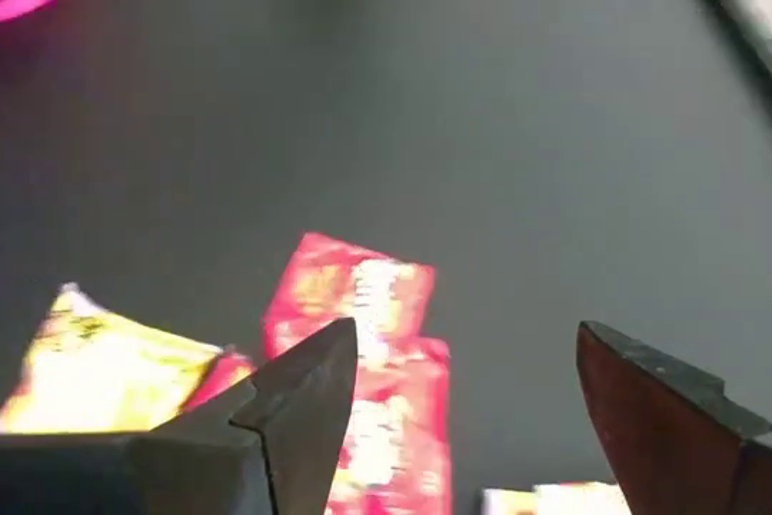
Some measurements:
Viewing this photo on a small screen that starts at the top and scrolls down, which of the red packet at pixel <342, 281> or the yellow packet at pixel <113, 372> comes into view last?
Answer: The yellow packet
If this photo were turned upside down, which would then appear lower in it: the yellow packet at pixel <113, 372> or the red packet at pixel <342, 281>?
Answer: The red packet
